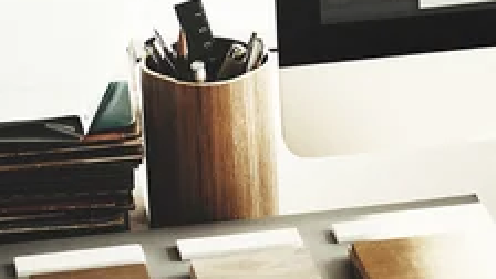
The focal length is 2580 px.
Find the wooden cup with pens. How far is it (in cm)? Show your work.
Pixel: (209, 125)
Edge pixels: (195, 1), (215, 220)
Size in the image = sqrt((215 - 195)^2 + (220 - 1)^2) = 220 px
Actual size ≈ 14.4 cm
Depth = focal length * actual size / size in the image = 2580 * 14.4 / 220 = 168.9 cm
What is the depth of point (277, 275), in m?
1.60
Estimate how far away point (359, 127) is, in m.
1.67
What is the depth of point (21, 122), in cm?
166.2
